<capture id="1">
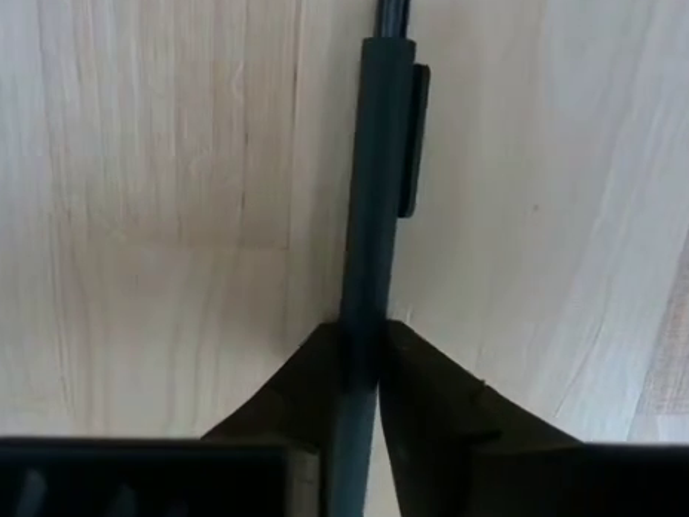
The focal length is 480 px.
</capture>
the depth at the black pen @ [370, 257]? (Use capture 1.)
Approx. 0.096 meters.
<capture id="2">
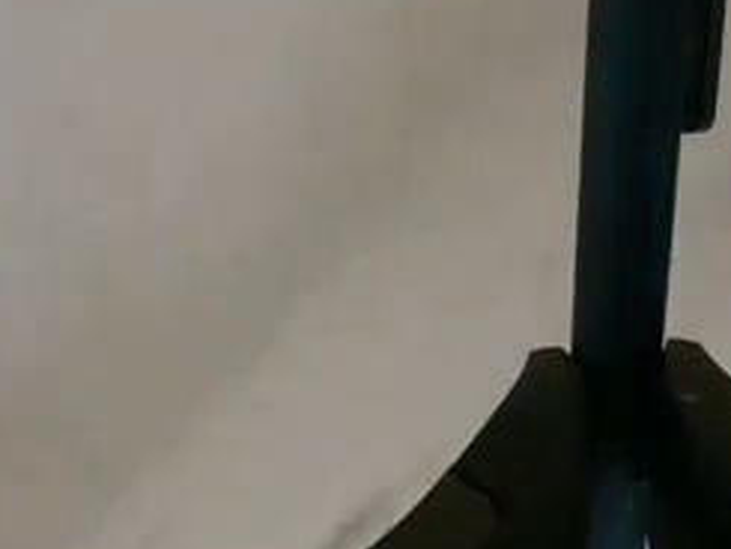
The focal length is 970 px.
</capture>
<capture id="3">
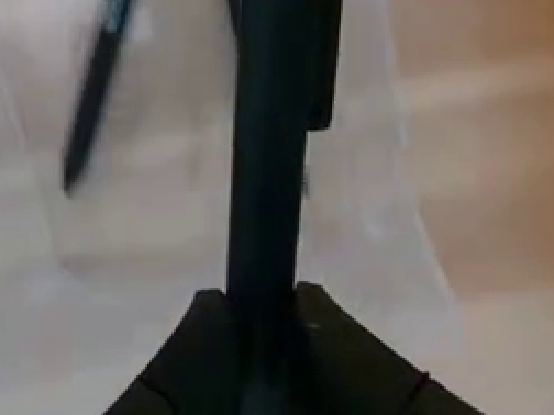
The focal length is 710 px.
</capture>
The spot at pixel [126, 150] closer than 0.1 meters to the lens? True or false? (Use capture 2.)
False.
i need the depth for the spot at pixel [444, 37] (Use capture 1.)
Approx. 0.092 meters.
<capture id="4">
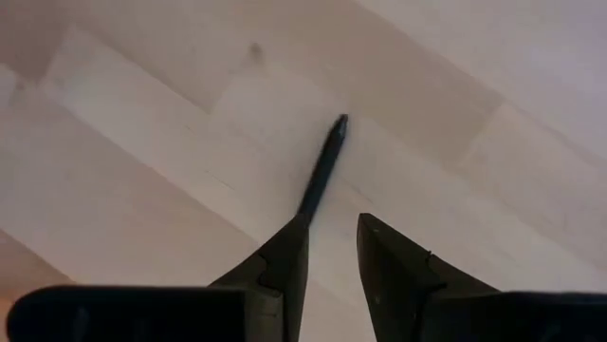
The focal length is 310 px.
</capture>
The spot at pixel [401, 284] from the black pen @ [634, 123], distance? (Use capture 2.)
Approx. 0.142 meters.
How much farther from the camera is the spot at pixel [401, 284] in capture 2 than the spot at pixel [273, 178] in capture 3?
0.134 meters.
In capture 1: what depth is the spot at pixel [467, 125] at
Approx. 0.097 meters.
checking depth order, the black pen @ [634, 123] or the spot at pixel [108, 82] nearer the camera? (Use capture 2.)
The black pen @ [634, 123].
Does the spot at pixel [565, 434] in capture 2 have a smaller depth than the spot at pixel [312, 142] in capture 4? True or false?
True.
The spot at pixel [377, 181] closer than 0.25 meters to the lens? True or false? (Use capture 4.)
True.
